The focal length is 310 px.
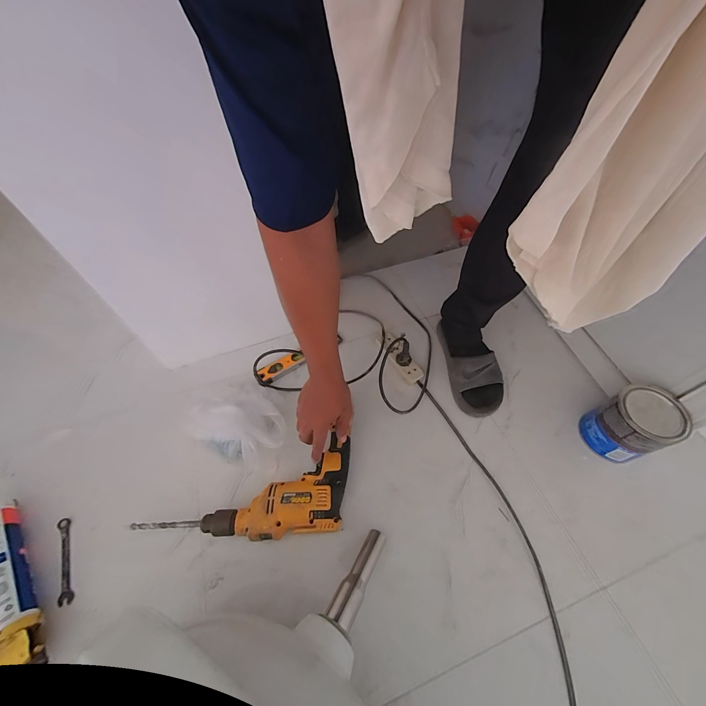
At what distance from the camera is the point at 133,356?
31.14 inches

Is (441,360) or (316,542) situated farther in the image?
(441,360)

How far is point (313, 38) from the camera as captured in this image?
220 mm

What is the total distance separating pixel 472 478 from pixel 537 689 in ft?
0.927

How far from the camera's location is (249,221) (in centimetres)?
71.6

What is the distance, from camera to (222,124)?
0.603m

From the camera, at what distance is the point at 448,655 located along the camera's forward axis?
17.96 inches

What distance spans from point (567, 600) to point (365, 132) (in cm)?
68.1

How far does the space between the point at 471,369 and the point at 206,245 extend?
0.629 m

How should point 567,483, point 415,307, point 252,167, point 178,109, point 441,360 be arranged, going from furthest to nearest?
1. point 415,307
2. point 441,360
3. point 567,483
4. point 178,109
5. point 252,167

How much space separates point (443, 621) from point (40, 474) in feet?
2.735

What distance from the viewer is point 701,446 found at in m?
0.637

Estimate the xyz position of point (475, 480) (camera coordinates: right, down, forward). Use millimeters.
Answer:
(234, 245, 588)

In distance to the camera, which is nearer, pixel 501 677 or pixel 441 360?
pixel 501 677

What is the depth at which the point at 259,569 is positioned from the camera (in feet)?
1.720

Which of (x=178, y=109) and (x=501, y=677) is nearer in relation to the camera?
(x=501, y=677)

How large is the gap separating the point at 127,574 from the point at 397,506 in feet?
1.574

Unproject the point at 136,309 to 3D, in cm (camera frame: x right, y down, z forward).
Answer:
(-41.7, -8.3, 59.2)

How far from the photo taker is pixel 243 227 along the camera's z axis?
712mm

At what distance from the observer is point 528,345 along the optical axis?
74.9cm

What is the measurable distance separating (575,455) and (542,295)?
0.580 meters

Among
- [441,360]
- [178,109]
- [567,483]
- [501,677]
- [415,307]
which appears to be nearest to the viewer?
[501,677]

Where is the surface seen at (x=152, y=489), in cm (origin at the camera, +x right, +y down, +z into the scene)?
(-41.1, 28.1, 63.1)
